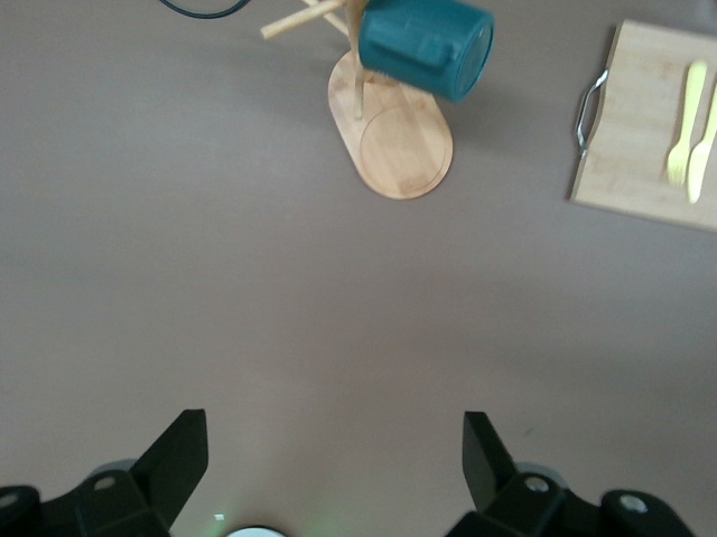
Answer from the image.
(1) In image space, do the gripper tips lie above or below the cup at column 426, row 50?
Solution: below
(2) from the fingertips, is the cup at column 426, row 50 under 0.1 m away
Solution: no
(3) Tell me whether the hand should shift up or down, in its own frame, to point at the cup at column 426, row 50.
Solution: up
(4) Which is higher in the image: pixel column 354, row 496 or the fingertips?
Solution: the fingertips
